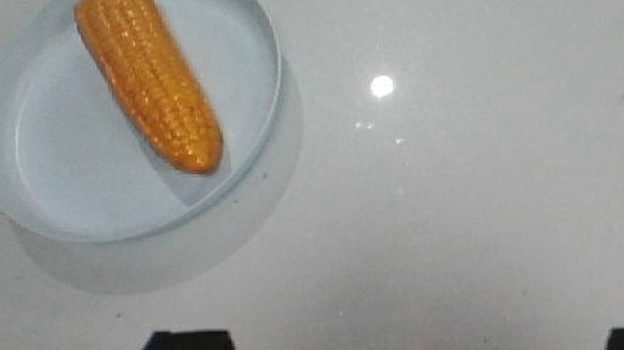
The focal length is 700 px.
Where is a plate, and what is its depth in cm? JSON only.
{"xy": [65, 165], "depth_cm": 40.9}
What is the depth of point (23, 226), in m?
0.38
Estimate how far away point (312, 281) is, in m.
0.36
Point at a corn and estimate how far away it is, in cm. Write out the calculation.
Pixel: (126, 34)
Edges: (117, 97), (184, 61)
Size in pixels = sqrt((184 - 117)**2 + (97 - 61)**2) = 76 px
True size ~ 4.0 cm
Distance from the camera = focal length * true size / size in pixels = 700 * 4.0 / 76 = 36.8 cm
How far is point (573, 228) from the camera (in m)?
0.35
